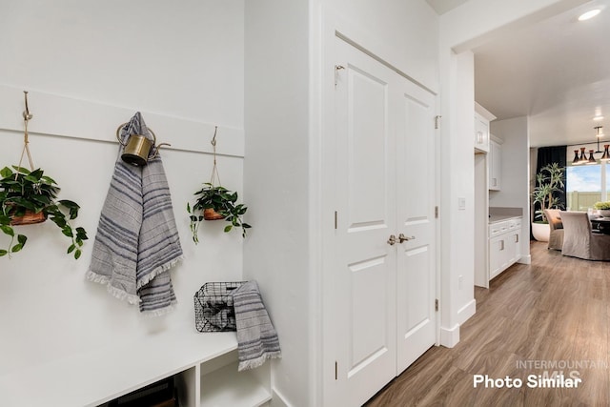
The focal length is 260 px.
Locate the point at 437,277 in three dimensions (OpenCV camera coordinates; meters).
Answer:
(1.05, 0.59, 2.10)

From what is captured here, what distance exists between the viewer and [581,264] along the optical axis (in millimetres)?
4547

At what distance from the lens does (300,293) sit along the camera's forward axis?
48.9 inches

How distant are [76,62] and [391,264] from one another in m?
1.89

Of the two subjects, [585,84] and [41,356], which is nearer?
[41,356]

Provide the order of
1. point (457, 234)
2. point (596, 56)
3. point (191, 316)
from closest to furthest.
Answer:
point (191, 316)
point (457, 234)
point (596, 56)

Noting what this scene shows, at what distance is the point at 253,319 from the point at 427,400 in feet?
3.75

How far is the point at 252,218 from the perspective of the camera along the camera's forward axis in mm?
1562

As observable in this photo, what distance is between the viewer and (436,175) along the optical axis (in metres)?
2.08

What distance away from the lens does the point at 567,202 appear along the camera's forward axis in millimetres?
7238

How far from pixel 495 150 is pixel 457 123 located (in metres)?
3.39

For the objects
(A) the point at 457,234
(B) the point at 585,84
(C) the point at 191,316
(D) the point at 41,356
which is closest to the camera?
(D) the point at 41,356

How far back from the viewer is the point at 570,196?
285 inches

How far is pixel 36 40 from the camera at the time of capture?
107cm

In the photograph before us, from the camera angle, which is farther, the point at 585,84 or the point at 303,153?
the point at 585,84

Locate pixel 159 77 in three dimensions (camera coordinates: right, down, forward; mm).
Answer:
(-747, -646, 1358)

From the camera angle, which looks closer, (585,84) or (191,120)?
(191,120)

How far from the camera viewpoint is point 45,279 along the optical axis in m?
1.09

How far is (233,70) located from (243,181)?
683 mm

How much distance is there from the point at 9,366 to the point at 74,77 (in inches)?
46.9

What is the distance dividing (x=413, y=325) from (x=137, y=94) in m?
2.18

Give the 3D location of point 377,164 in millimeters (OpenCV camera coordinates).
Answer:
(427, -229, 1548)

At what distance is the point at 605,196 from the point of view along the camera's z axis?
6801 millimetres
